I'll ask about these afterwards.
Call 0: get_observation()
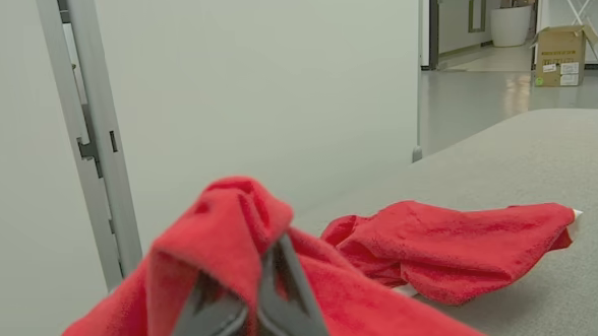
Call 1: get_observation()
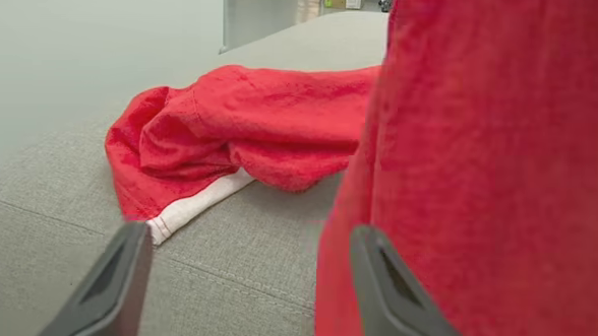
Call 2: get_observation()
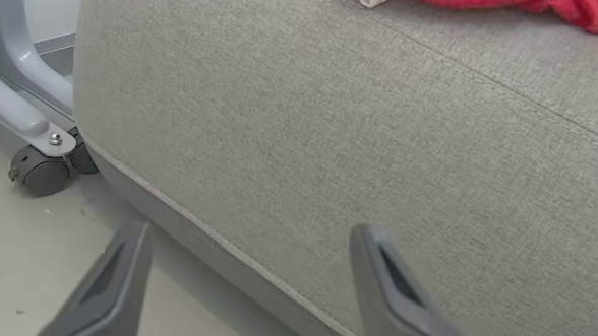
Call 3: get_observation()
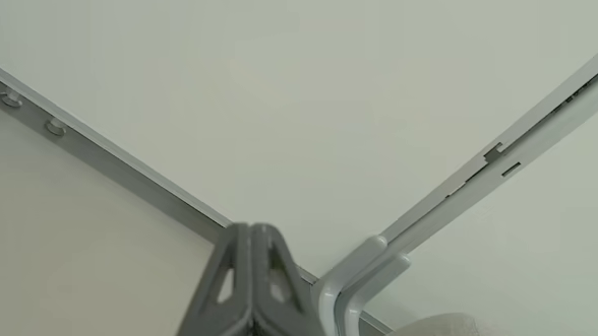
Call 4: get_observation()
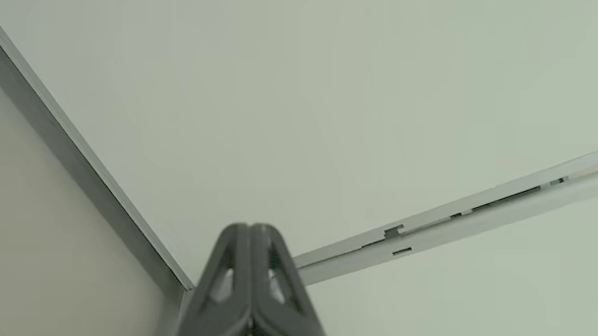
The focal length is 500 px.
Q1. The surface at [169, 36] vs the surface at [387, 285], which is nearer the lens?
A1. The surface at [169, 36]

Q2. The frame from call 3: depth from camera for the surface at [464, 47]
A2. About 32.9 in

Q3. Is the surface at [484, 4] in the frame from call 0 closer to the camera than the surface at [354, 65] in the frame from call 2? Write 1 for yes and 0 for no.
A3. 0

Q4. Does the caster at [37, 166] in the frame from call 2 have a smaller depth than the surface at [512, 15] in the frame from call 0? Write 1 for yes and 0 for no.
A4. 1

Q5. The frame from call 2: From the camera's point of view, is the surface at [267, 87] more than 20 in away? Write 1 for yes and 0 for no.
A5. 0

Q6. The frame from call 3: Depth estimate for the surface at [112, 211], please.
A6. About 34.0 in

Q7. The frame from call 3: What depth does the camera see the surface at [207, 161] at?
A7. About 35.3 in

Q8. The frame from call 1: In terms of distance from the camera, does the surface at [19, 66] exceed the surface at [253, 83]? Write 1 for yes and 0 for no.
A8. 1

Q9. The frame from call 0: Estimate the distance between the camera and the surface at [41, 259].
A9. About 28.6 in

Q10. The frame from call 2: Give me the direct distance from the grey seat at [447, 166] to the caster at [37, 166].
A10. About 18.2 in

